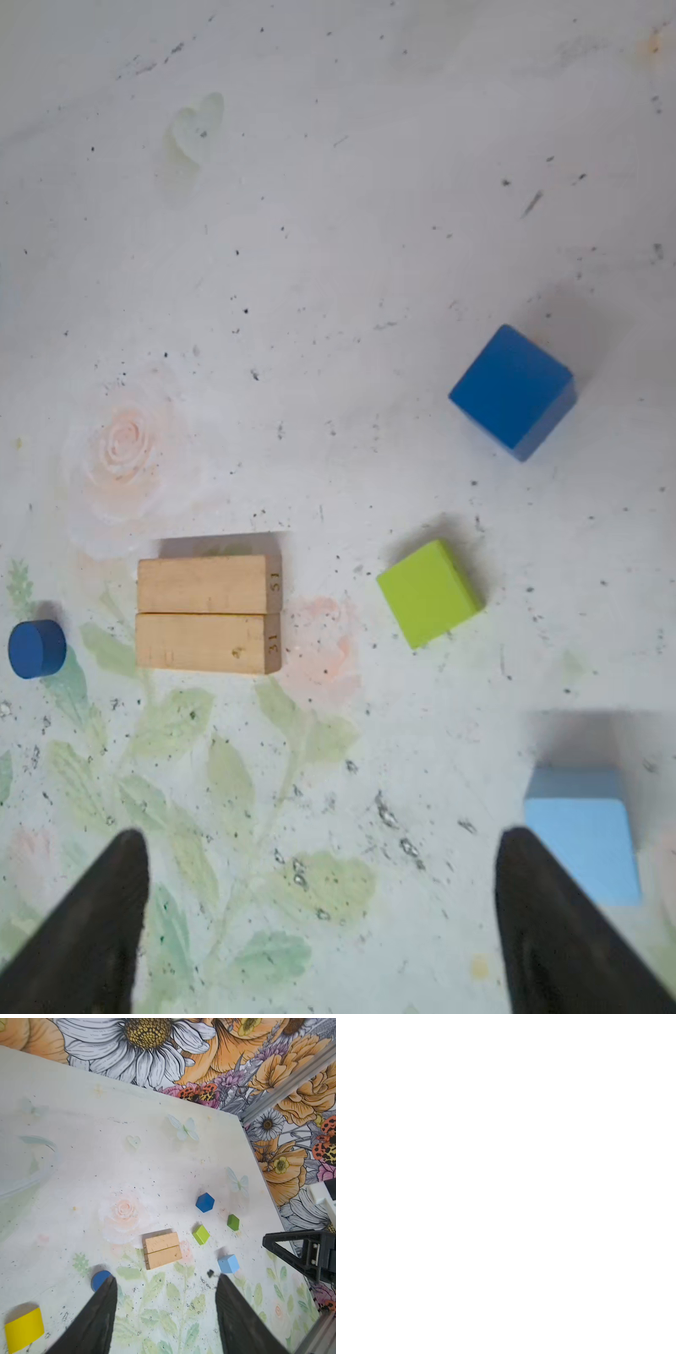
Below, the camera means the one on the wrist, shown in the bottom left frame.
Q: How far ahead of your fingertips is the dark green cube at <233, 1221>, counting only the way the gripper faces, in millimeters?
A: 338mm
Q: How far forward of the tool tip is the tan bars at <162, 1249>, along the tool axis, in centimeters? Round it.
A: 20cm
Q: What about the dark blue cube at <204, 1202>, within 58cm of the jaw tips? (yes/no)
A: yes
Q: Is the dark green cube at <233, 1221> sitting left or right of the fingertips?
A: right
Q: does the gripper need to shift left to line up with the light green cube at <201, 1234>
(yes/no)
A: no
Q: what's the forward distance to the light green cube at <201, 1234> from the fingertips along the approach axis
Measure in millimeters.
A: 265mm
